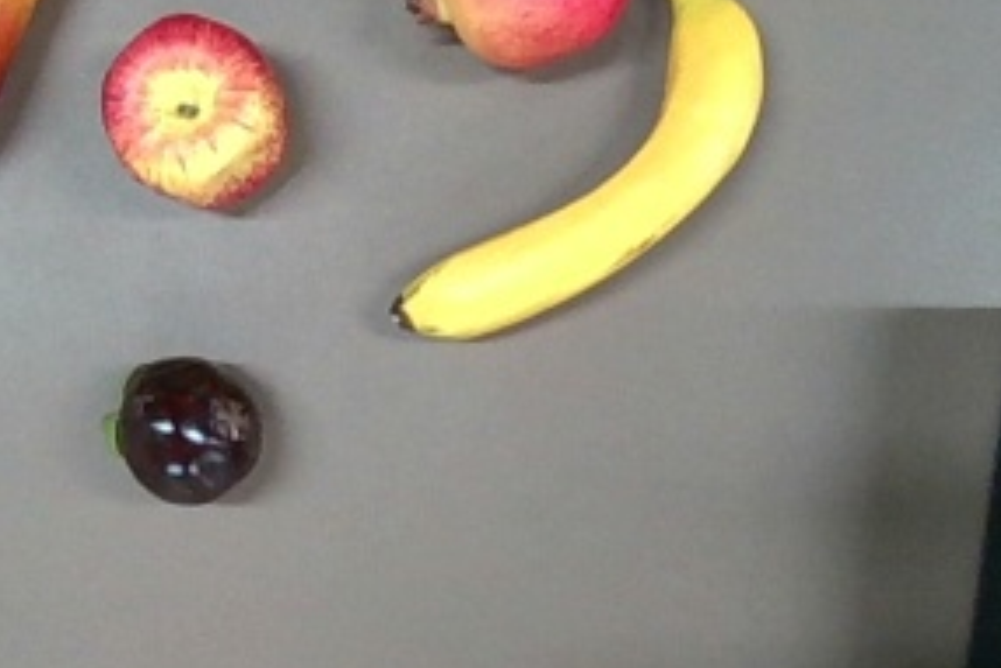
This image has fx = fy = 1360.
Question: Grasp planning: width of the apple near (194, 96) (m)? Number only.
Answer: 0.072

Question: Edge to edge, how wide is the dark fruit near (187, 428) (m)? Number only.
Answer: 0.061

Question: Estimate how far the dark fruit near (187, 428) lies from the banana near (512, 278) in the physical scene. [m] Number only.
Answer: 0.144

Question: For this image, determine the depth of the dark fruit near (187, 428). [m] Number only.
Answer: 0.544

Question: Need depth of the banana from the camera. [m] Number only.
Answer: 0.546

